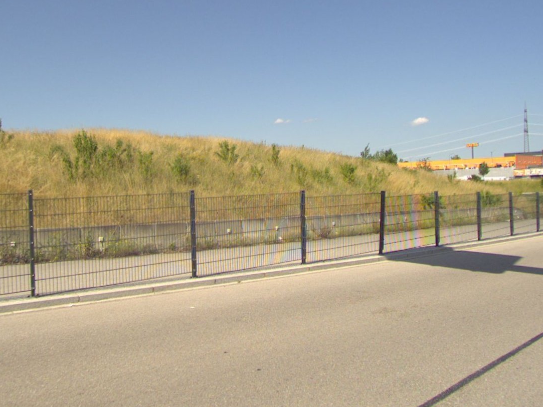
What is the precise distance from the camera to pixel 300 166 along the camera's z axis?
2651cm

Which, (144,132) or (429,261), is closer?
(429,261)

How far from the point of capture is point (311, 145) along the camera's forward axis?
1727 inches

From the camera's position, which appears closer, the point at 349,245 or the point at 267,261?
the point at 267,261

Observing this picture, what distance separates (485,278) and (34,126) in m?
24.0

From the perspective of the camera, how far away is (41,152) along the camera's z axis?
68.9 ft

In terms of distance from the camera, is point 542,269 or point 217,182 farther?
point 217,182

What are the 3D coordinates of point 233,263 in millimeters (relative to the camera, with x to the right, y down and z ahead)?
(-772, 1155, 10057)

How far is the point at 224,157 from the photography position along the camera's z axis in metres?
27.1

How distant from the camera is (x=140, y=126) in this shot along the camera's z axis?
32517mm

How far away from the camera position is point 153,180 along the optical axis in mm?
20390

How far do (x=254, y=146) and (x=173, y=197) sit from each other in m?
15.9

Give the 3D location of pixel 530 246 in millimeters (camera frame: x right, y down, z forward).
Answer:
(6528, 1048, 13908)

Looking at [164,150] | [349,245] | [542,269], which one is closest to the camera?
[542,269]

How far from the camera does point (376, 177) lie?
30.1 metres

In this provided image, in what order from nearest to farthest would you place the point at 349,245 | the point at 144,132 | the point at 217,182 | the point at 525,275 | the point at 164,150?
the point at 525,275 < the point at 349,245 < the point at 217,182 < the point at 164,150 < the point at 144,132

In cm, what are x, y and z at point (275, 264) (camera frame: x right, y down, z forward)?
(5, 108, 924)

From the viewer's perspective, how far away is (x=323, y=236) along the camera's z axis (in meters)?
16.9

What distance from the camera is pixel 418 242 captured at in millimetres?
14738

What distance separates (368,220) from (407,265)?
9.42 m

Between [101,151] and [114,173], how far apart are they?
1079 mm

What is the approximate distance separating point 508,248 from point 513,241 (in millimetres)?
2086

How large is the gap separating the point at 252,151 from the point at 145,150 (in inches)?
382
